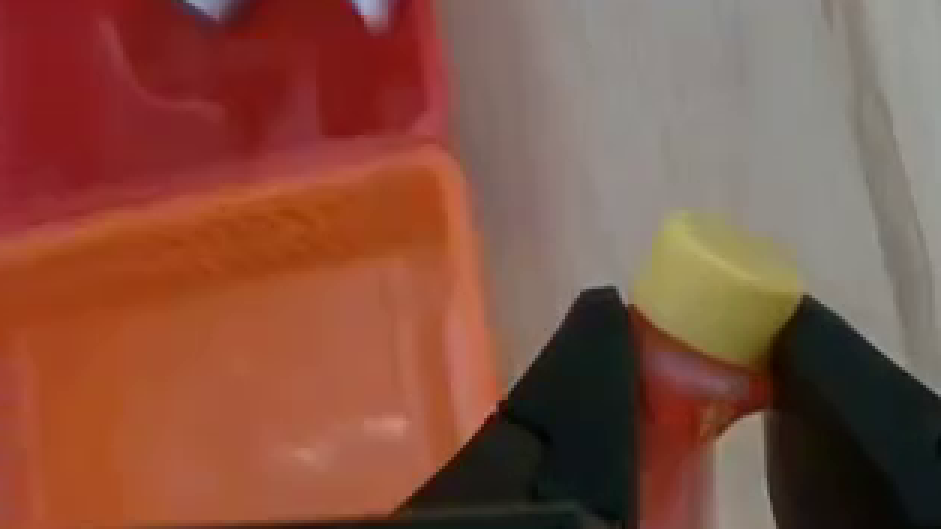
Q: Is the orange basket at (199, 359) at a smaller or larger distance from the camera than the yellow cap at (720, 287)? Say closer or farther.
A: farther
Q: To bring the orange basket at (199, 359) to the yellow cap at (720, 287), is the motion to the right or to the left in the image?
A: right
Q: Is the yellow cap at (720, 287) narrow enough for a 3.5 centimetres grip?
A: yep
